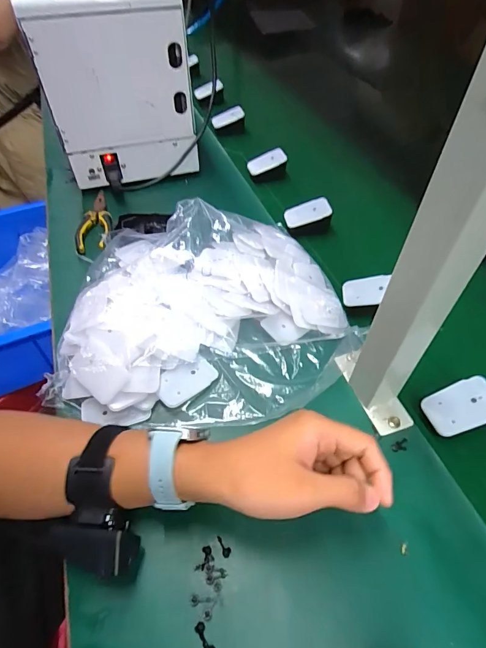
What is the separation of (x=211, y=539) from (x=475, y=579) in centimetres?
21.5

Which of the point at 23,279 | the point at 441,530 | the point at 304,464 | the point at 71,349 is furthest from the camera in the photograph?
the point at 23,279

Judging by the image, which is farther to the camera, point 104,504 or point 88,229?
point 88,229

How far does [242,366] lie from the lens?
1.450ft

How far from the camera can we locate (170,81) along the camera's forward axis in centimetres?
57.1

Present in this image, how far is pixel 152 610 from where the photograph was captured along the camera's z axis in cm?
30.8

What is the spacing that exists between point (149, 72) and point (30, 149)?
866 mm

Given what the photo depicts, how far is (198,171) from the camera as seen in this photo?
69.3cm

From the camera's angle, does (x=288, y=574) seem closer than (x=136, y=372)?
Yes

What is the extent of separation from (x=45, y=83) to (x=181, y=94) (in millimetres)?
191

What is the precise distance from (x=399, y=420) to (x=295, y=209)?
352 millimetres

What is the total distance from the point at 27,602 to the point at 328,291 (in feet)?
1.612

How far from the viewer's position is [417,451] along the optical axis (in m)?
0.386

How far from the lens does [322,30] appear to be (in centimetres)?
150.8

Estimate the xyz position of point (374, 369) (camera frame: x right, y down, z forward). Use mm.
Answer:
(129, 44, 383)

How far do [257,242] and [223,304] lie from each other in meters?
0.128

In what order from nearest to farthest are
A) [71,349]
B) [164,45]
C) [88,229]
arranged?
1. [71,349]
2. [164,45]
3. [88,229]

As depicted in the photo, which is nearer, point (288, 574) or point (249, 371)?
point (288, 574)

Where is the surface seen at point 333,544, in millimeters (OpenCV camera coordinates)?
(78, 189, 341)

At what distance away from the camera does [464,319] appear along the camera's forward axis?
67.4cm

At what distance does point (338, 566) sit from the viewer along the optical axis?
0.333m

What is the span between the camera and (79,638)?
299mm

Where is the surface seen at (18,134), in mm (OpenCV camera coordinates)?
(-701, -594, 1186)
